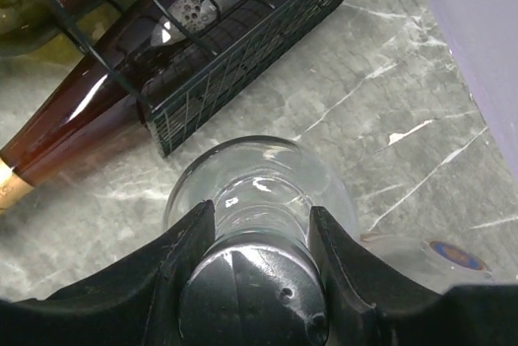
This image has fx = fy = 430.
Suppose the wine bottle at pixel (x=89, y=109) and the dark round cap at pixel (x=251, y=312) traded spots. Would the wine bottle at pixel (x=89, y=109) then be nearer the camera than the dark round cap at pixel (x=251, y=312)?
Yes.

To focus on the wine bottle at pixel (x=89, y=109) instead of the dark round cap at pixel (x=251, y=312), should a photographer set the lens nearer or farther?
Farther.

In a y-up frame laid over the photo, is the y component of the offset vector from the wine bottle at pixel (x=89, y=109) toward the dark round cap at pixel (x=251, y=312) negative or positive?
Negative.

In the camera image, the wine bottle at pixel (x=89, y=109) is absent from which side of the dark round cap at pixel (x=251, y=312): left or right?
Right.

If the wine bottle at pixel (x=89, y=109) were pushed sideways until it fit snugly against the dark round cap at pixel (x=251, y=312), which way would it travel in the photo, right or left?
Right.

